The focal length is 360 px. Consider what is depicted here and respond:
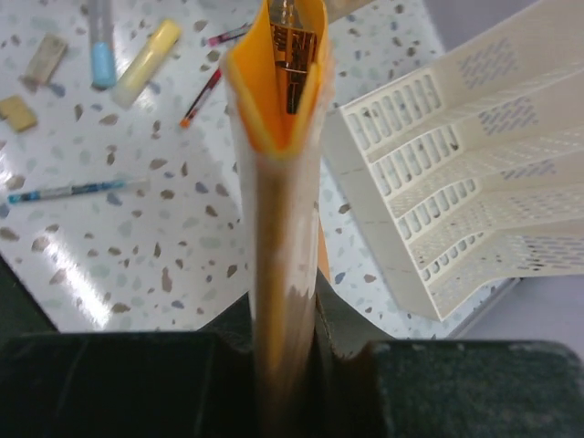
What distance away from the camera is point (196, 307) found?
458 millimetres

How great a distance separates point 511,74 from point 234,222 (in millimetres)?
434

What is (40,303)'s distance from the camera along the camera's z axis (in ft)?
1.29

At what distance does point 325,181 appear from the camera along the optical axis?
529mm

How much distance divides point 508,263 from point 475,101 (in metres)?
0.26

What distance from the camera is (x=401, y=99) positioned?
57.8 cm

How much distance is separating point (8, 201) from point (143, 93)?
190 millimetres

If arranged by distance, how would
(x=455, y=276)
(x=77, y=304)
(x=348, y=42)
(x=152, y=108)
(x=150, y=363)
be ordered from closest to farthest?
(x=150, y=363)
(x=77, y=304)
(x=152, y=108)
(x=348, y=42)
(x=455, y=276)

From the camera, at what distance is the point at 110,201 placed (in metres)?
0.42

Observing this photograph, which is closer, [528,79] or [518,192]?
[528,79]

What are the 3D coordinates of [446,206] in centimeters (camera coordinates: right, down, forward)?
(25.3, -3.1, 61.3)

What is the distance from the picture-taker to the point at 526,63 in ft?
1.54

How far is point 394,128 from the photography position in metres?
0.57

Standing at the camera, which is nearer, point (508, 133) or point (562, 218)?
point (562, 218)

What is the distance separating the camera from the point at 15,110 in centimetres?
37.5

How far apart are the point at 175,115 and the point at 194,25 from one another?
12.2cm

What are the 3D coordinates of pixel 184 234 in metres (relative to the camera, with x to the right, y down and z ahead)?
(-0.145, 0.013, 0.453)

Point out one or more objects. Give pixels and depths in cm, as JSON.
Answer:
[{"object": "folder", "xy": [278, 182], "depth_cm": 5.3}]
